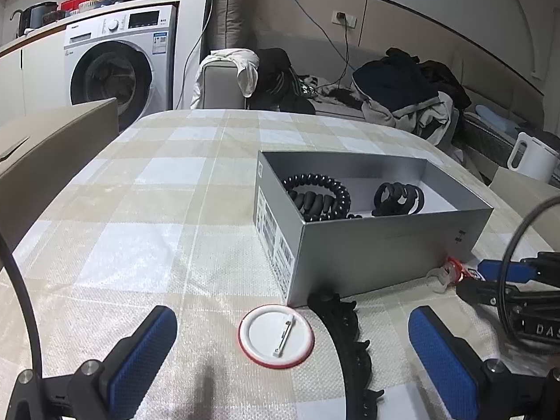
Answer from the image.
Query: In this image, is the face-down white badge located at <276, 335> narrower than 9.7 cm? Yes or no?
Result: yes
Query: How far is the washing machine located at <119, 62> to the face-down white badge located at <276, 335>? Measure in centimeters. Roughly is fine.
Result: 139
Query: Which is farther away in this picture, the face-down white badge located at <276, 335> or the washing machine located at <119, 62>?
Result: washing machine
